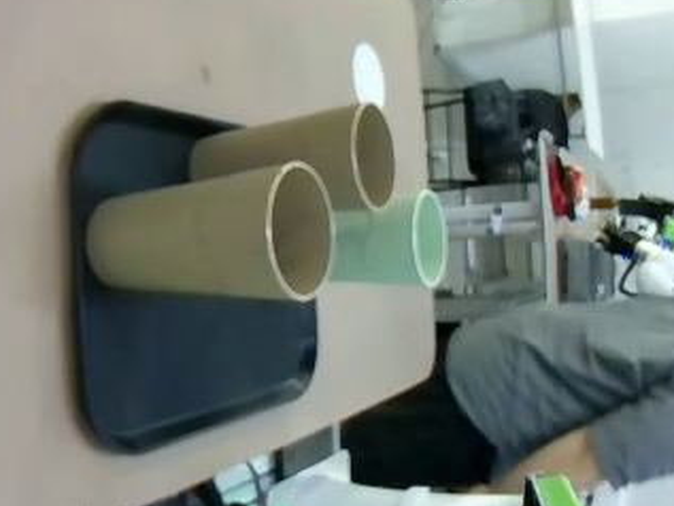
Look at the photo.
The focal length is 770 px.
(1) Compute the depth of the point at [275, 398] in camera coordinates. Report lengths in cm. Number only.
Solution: 74.6
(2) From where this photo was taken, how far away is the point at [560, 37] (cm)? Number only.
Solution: 392.9
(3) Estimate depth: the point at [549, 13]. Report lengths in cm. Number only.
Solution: 392.7
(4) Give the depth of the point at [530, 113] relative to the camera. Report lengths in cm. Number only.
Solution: 345.3
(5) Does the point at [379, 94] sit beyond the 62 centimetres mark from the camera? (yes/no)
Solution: yes
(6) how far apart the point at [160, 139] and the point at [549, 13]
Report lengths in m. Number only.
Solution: 3.768
